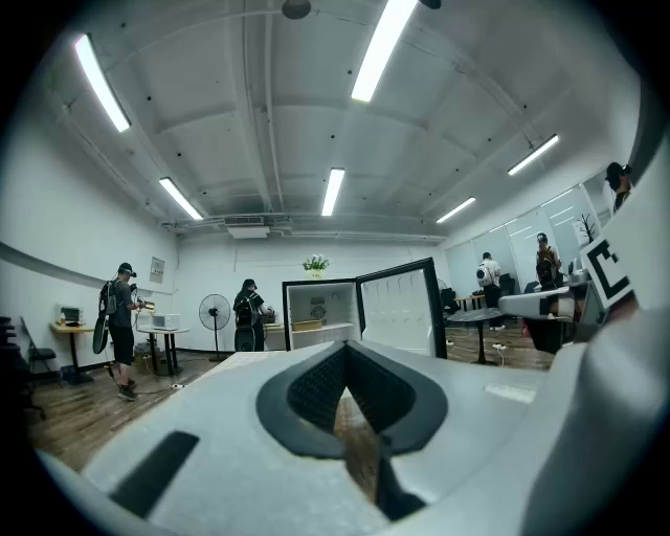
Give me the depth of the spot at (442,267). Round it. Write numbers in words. four hundred eighty-four centimetres
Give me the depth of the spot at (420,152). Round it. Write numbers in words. two hundred fifty-one centimetres
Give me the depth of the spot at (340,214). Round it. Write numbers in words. three hundred seventy-eight centimetres
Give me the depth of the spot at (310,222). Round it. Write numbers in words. four hundred twelve centimetres
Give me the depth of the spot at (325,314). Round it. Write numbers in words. one hundred centimetres
